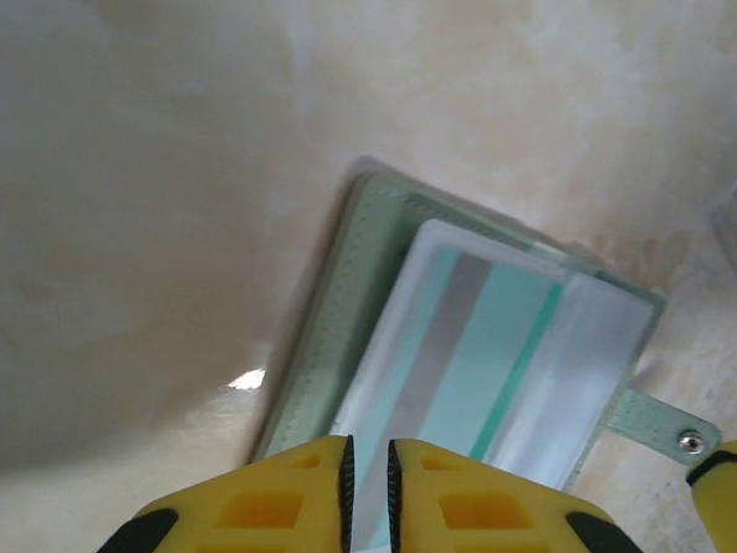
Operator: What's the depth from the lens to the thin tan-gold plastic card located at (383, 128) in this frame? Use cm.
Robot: I can't tell, because I don't see any thin tan-gold plastic card.
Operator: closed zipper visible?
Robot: No.
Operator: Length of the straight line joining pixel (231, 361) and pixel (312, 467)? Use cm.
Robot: Around 3.1 centimetres.
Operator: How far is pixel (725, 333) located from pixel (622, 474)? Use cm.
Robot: It's about 9.8 centimetres.
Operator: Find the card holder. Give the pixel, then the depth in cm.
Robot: (337, 291), 10.6 centimetres
